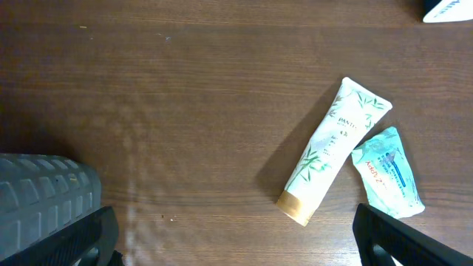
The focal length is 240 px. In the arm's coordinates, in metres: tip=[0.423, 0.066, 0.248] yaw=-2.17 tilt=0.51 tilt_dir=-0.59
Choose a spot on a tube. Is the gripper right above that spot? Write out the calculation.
Tube: at (358, 108)
Spot straight below the gripper: (237, 166)
Gap right in the image ≈ 0.168 m
Gap up in the image ≈ 0.084 m
Image right, in the arm's axes = (cos(yaw), sin(yaw)) = (cos(-2.17), sin(-2.17)) = (-0.564, -0.826)
Image up, in the arm's axes = (-sin(yaw), cos(yaw)) = (0.826, -0.564)
Move = gap right · image right + gap up · image up = 0.168 · (-0.564, -0.826) + 0.084 · (0.826, -0.564) = (-0.025, -0.186) m
Goal = tip + move = (0.423, 0.066) + (-0.025, -0.186) = (0.398, -0.120) m
Distance to move = √((-0.025)² + (-0.186)²) = 0.188 m
Lined up (within 0.02 m)? 0.188 ≥ 0.02, so no
